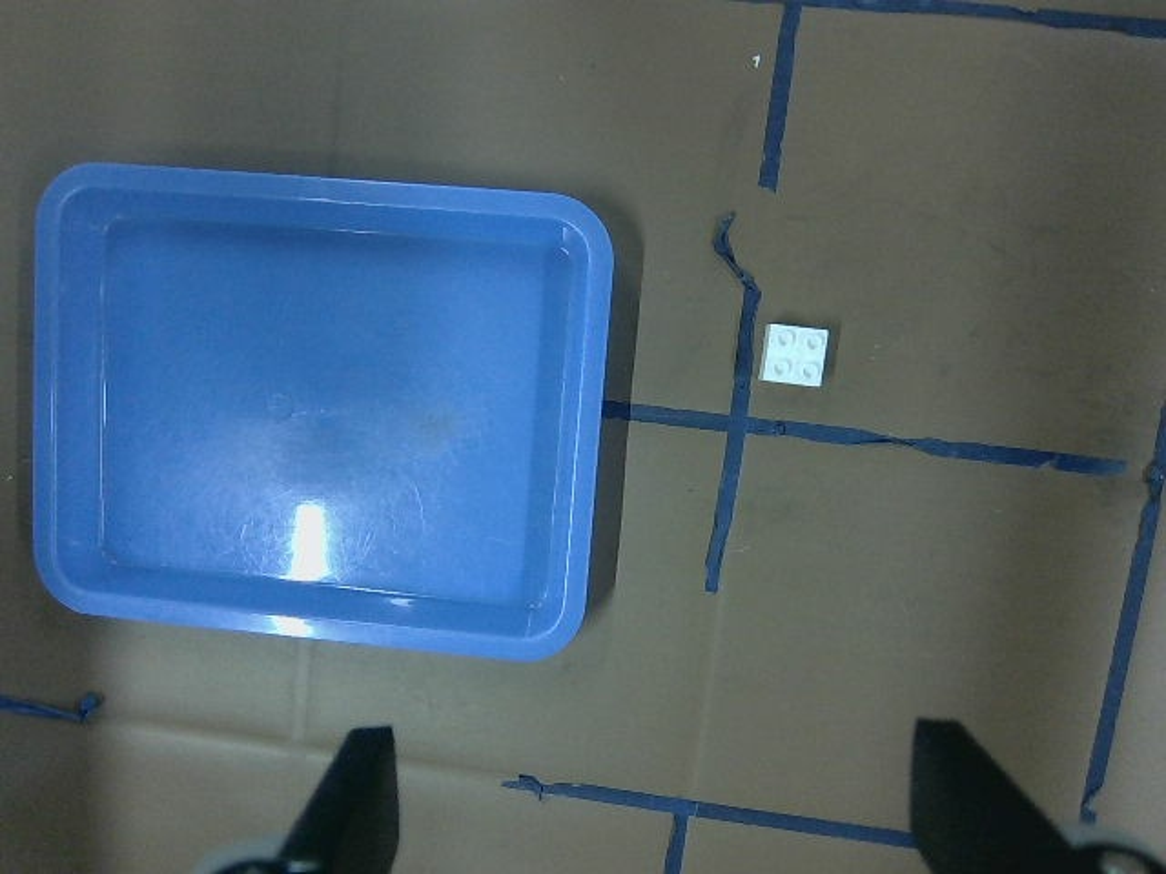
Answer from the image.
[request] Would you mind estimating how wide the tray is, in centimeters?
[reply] approximately 33.5cm
